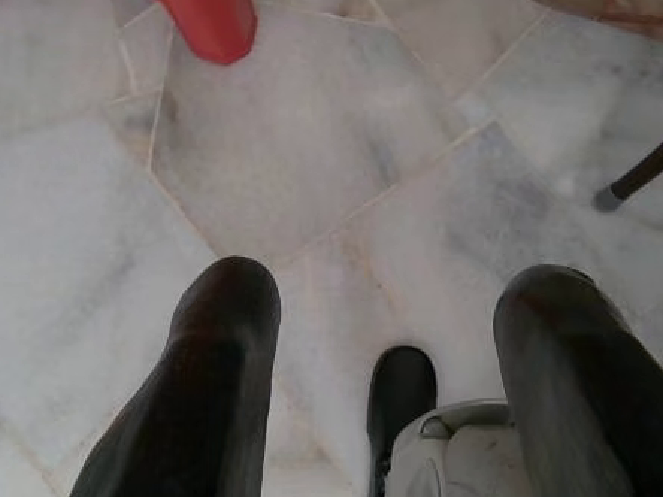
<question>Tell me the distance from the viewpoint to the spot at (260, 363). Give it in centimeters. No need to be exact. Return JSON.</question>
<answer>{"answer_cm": 9}</answer>
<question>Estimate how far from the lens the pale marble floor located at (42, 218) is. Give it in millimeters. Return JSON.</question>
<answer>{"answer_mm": 684}</answer>
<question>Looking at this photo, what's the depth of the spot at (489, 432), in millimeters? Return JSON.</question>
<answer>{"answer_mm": 272}</answer>
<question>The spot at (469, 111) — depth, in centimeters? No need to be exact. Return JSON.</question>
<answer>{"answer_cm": 69}</answer>
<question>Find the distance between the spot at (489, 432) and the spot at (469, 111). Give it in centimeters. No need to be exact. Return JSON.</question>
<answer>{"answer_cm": 48}</answer>
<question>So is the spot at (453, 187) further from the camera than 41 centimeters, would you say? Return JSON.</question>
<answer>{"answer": true}</answer>
